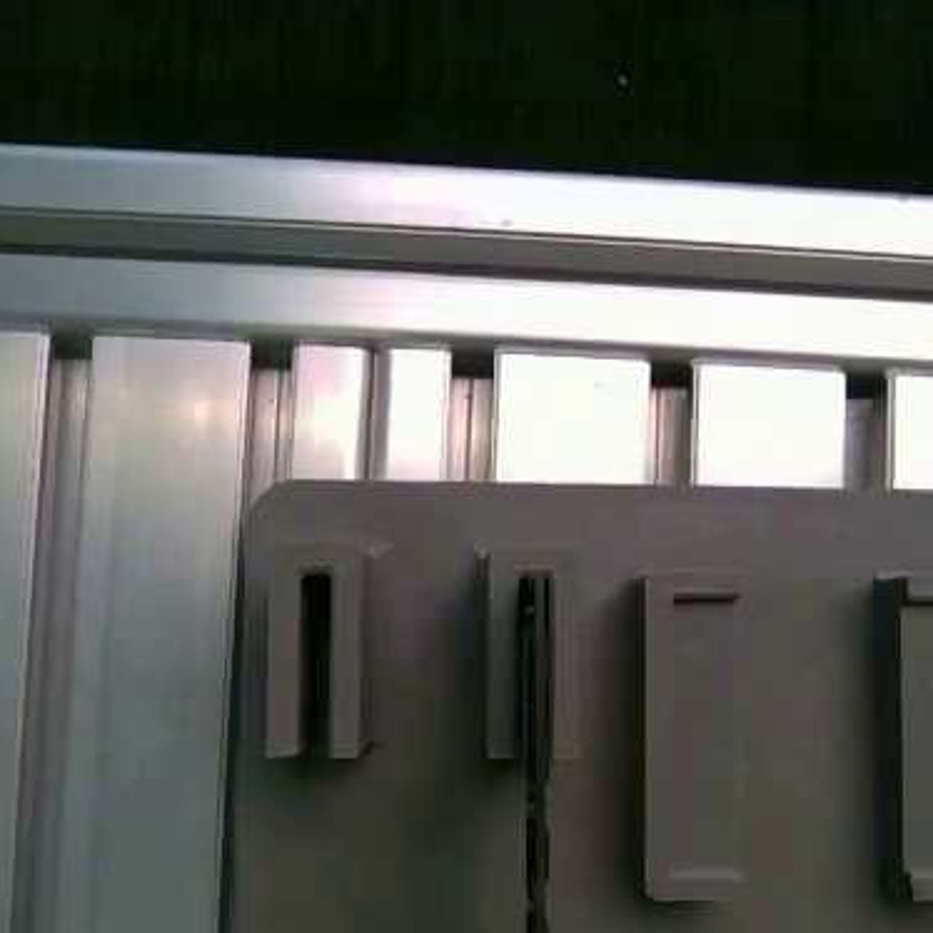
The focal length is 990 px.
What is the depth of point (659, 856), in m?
0.174
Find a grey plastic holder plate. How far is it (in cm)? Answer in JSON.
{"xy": [737, 754], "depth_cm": 17.9}
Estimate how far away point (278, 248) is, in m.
0.195
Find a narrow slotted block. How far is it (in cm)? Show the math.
Location: (692, 609)
Edge pixels: (693, 572), (693, 899)
Apparent span = 899 - 572 = 327 px
Physical span ≈ 5.8 cm
Distance from the camera = focal length × physical span / apparent span = 990 × 5.8 / 327 = 17.6 cm
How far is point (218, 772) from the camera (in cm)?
18.8
